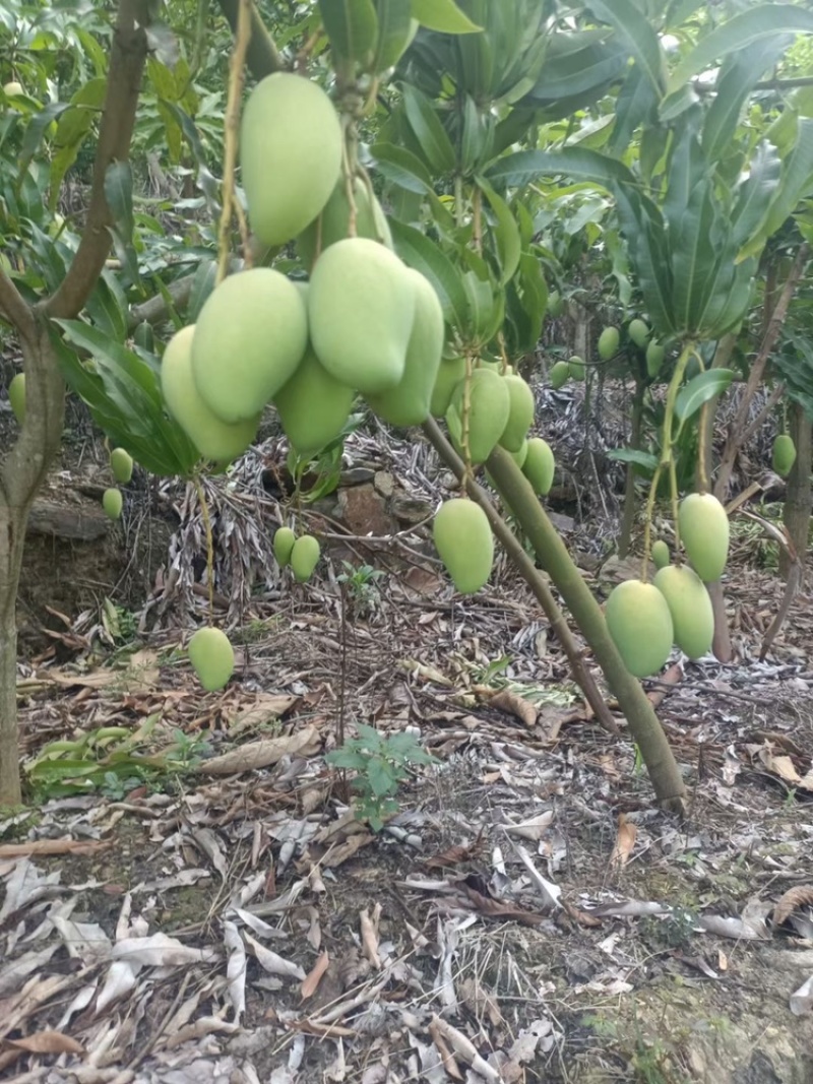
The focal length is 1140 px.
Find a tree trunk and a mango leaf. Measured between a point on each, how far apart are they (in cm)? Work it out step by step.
Tree trunk: pixel (593, 630), depth ≈ 188.0 cm
Mango leaf: pixel (558, 166), depth ≈ 131.4 cm
Offset across the image ≈ 59.3 cm
Depth offset = 188.0 - 131.4 = 56.6 cm
Straight-line distance = sqrt(offset across the image^2 + depth offset^2) = sqrt(59.3^2 + 56.6^2) = 82.0 cm
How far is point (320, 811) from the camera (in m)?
2.068
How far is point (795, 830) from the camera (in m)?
2.044
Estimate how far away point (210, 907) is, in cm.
179.2
